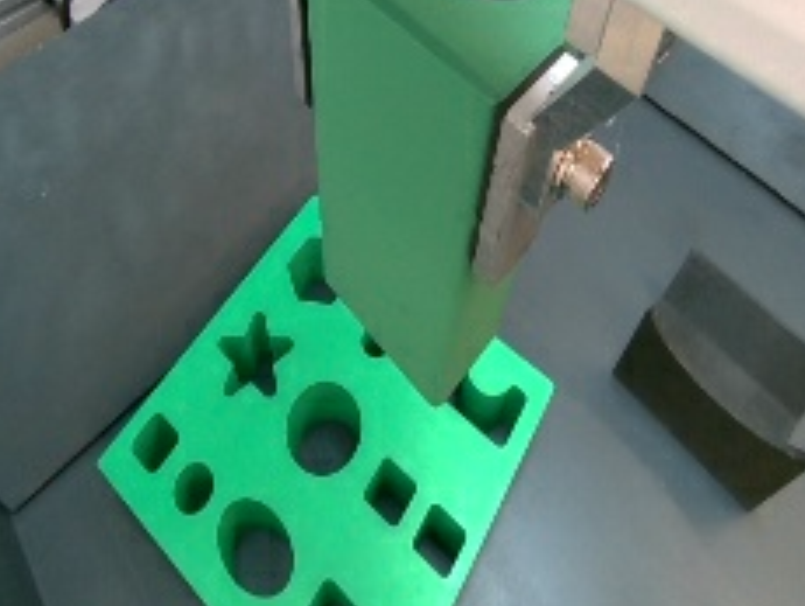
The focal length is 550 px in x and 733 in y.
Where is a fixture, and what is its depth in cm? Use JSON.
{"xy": [726, 376], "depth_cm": 43.5}
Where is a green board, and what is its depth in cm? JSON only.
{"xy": [197, 411], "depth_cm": 38.0}
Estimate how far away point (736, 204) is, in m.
0.527
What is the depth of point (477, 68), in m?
0.110
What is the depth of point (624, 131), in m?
0.574
